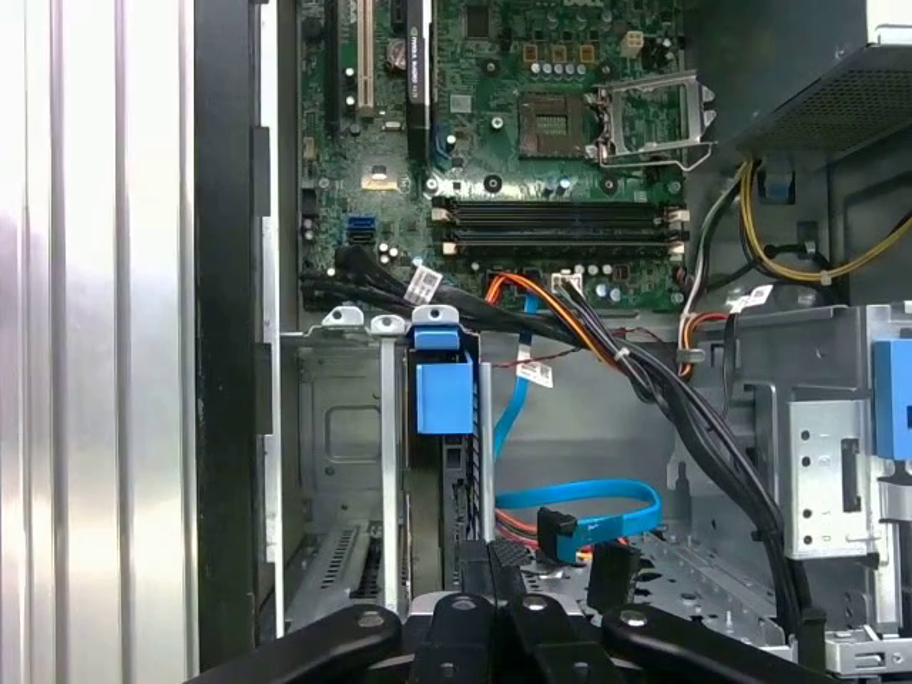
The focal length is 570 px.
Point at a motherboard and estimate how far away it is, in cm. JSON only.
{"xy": [460, 120], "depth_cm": 35.5}
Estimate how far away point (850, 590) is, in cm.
22.9
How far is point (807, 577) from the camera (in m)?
0.25
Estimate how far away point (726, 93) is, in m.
0.33
